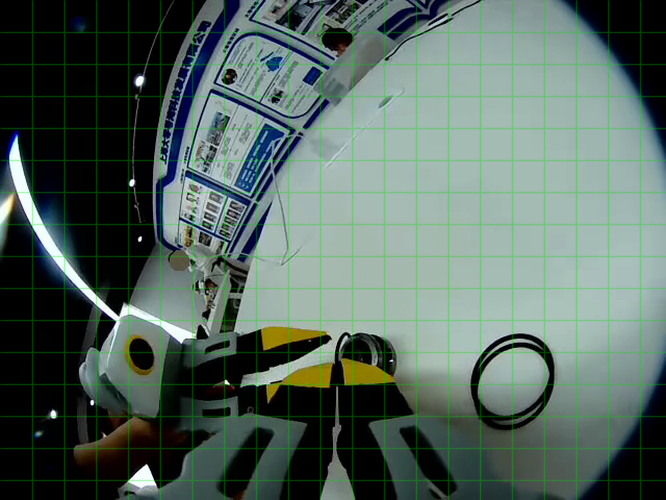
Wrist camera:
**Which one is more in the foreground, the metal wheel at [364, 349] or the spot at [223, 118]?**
metal wheel at [364, 349]

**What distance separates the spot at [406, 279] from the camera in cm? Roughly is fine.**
16

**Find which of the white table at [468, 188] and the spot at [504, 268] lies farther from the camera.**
white table at [468, 188]

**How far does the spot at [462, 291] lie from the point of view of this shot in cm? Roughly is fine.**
12

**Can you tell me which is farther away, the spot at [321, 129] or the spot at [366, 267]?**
spot at [321, 129]

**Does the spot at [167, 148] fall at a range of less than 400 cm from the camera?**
Yep

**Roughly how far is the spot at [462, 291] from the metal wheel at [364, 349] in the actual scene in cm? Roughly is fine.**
7

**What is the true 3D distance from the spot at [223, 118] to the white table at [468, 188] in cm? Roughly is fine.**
250

